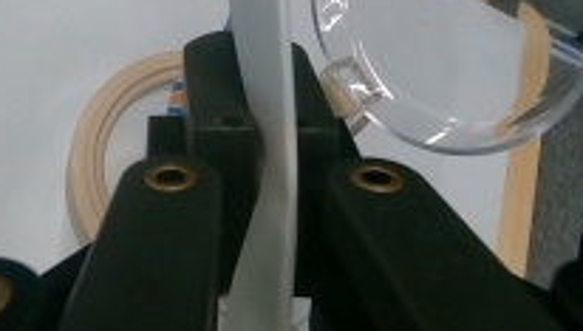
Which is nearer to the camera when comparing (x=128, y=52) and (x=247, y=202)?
(x=247, y=202)

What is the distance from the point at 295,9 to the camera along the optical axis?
0.339m

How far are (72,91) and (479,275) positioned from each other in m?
0.241

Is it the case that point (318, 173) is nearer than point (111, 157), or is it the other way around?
point (318, 173)

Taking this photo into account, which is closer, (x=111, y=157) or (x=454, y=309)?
(x=454, y=309)

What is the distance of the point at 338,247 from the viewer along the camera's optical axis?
0.076 metres

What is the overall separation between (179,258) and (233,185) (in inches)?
1.06

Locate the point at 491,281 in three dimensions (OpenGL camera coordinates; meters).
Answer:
(0.019, -0.011, -0.065)

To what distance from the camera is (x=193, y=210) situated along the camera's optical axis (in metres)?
0.072

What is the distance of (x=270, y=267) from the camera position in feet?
0.298

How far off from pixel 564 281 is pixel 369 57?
129 mm

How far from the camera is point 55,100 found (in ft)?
0.872

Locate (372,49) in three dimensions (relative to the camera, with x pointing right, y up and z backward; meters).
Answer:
(0.024, 0.036, -0.190)

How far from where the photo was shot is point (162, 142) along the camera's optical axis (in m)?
0.097

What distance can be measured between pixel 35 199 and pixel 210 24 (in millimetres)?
126

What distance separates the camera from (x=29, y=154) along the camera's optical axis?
25.3cm

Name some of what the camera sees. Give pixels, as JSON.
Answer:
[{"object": "clear round lid", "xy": [465, 1]}, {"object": "wooden ring", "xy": [97, 145]}]

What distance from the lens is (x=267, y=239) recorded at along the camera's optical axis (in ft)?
0.298
